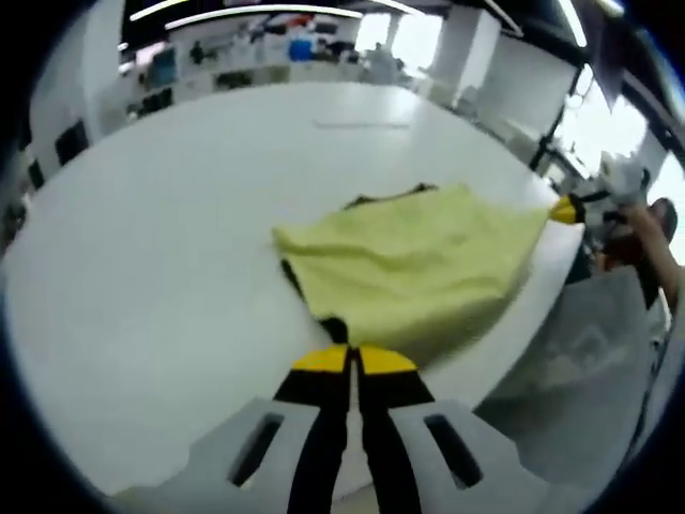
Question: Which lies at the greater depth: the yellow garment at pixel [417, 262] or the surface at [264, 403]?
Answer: yellow garment at pixel [417, 262]

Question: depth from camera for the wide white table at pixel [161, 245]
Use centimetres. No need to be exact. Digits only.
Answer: 22

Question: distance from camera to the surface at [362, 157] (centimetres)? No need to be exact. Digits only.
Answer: 40

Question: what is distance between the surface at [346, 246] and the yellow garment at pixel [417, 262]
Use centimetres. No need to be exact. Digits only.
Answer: 8

